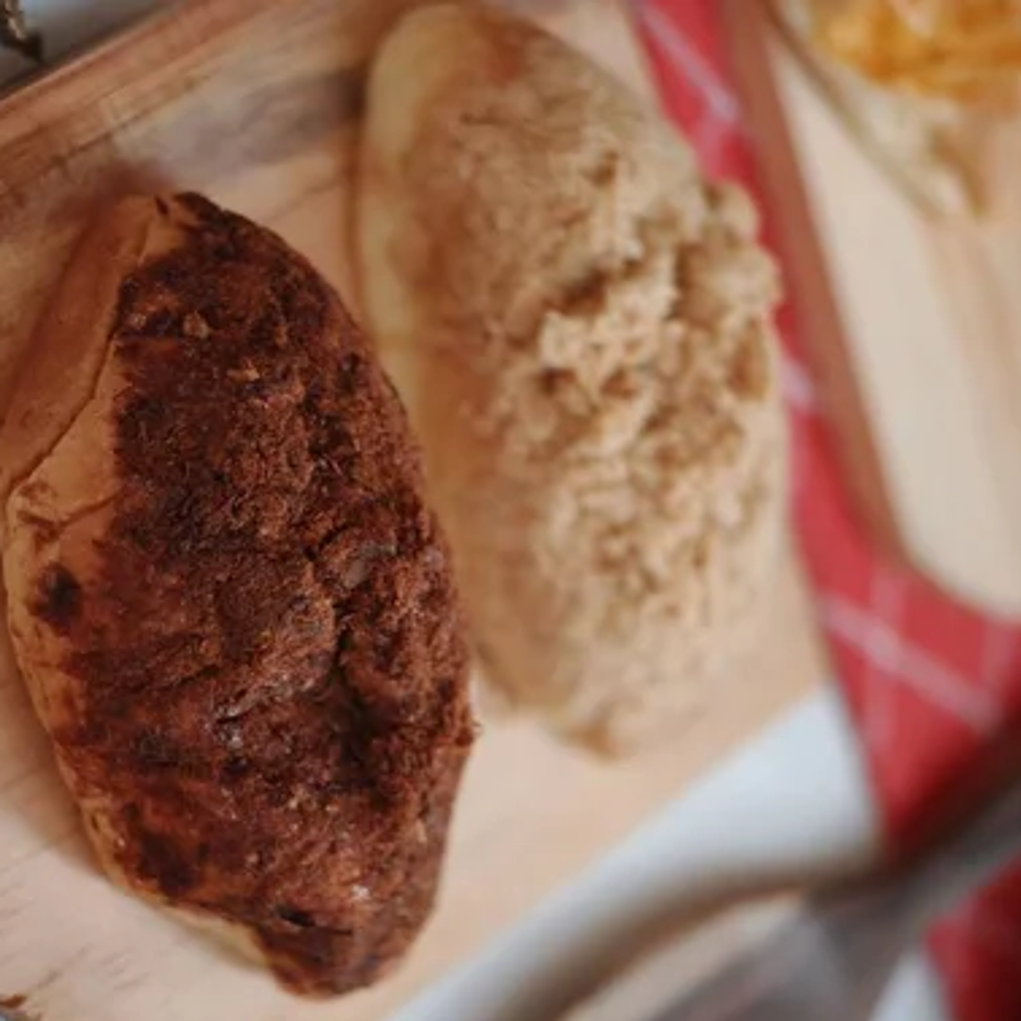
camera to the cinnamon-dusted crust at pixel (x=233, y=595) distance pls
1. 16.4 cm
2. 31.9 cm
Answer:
2
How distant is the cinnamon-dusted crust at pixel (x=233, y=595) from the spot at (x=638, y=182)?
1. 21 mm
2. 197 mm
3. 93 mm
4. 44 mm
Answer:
3
